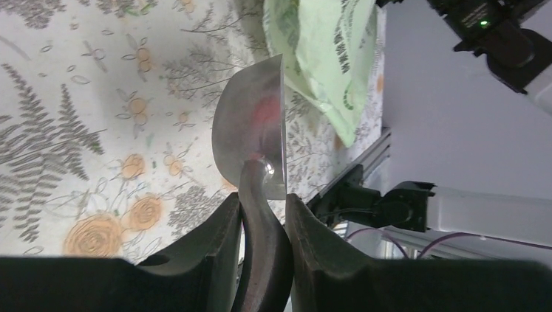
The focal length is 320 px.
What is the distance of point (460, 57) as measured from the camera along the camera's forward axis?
0.67 meters

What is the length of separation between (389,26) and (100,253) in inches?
28.34

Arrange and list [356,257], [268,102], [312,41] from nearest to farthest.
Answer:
[356,257], [268,102], [312,41]

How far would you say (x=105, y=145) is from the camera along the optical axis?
208mm

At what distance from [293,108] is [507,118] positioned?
524mm

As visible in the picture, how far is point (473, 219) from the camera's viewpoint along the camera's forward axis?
433mm

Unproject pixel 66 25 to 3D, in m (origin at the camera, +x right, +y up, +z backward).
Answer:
(-0.121, 0.075, -0.178)

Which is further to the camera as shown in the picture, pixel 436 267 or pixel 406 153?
pixel 406 153

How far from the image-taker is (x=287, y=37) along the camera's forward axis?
296 millimetres

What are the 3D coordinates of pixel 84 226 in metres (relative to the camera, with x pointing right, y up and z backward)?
(-0.126, -0.046, -0.204)

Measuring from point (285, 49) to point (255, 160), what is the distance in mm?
183

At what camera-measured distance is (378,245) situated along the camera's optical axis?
74.9 cm

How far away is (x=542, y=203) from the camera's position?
40.2cm

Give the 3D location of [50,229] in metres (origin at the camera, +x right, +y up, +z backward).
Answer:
(-0.137, -0.044, -0.187)

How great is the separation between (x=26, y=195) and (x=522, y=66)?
19.49 inches

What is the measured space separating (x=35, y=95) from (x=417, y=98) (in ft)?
2.41

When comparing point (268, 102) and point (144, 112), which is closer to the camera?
point (268, 102)

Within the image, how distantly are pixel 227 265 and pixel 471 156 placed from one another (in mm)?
772

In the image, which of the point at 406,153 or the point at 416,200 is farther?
the point at 406,153

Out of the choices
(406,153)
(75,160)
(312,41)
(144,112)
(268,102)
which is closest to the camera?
(268,102)

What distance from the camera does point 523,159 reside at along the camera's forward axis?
666 millimetres

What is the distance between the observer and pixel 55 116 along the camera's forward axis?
0.18 m

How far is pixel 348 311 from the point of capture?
0.05m
